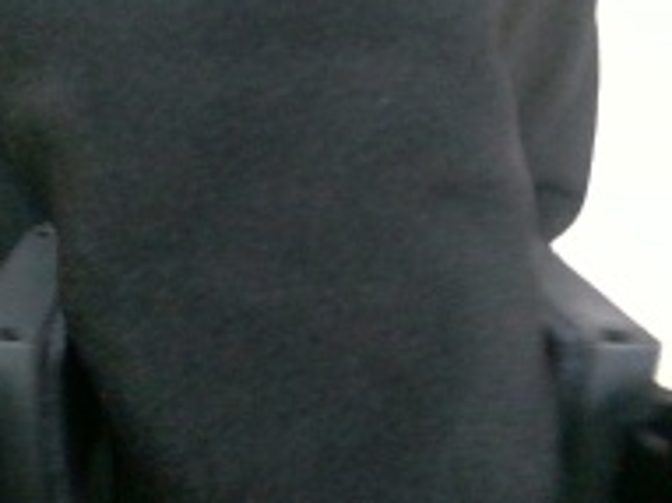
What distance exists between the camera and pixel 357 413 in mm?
66

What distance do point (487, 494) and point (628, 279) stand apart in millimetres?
75

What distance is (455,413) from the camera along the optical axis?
0.068 m

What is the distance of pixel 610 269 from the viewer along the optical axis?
0.133m

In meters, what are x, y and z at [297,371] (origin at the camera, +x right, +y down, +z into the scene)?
(-0.004, 0.010, 0.066)

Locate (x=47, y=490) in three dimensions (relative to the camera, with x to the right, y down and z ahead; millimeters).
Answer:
(-26, 22, 65)

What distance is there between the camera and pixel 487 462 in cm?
6.9

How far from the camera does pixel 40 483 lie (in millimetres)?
65

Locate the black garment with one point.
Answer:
[251,82]

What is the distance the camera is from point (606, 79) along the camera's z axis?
139 millimetres

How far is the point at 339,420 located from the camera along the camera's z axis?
66 mm

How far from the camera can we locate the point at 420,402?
0.221ft
